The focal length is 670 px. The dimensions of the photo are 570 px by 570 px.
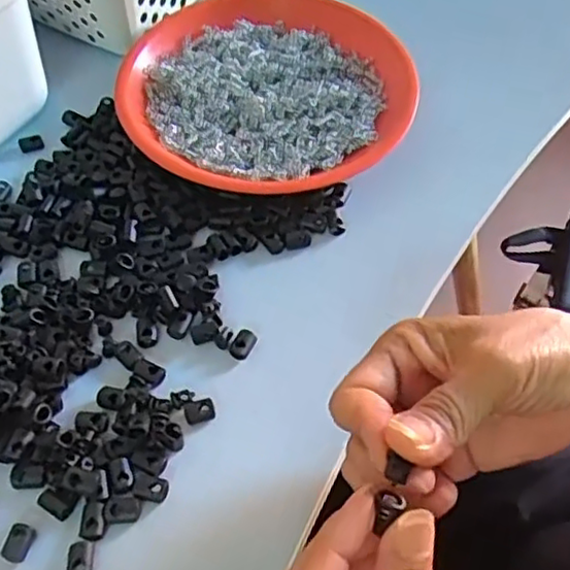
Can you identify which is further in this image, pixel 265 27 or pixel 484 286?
pixel 484 286

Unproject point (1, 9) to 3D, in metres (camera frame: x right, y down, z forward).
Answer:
(-0.167, -0.162, 0.398)

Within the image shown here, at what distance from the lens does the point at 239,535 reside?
1.012 ft

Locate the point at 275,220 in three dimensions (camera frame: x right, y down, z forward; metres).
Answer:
(-0.006, -0.039, 0.403)

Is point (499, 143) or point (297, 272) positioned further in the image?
point (499, 143)

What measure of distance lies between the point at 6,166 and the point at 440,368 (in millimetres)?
305

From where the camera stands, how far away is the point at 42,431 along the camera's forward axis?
12.67 inches

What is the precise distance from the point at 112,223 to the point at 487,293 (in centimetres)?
56.8

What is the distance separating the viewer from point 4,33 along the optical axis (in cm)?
40.7

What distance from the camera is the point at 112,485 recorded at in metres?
0.313

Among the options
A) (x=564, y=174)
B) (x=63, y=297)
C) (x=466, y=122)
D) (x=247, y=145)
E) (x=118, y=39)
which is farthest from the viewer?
(x=564, y=174)

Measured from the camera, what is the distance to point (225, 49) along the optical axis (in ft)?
1.554

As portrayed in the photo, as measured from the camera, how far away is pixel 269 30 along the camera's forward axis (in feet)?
1.601

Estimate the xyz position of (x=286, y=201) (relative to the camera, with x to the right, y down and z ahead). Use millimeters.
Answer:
(1, -51, 407)

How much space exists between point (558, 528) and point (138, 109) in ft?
1.268

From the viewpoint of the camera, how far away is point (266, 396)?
1.137 ft

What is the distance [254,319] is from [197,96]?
169 mm

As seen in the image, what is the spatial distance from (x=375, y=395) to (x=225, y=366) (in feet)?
0.350

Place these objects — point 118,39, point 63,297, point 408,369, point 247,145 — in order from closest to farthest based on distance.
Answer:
point 408,369 → point 63,297 → point 247,145 → point 118,39

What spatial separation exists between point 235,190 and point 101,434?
15.9 centimetres

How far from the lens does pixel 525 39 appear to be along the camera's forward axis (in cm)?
67.1

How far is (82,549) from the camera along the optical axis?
0.975 ft

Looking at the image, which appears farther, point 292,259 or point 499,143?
point 499,143
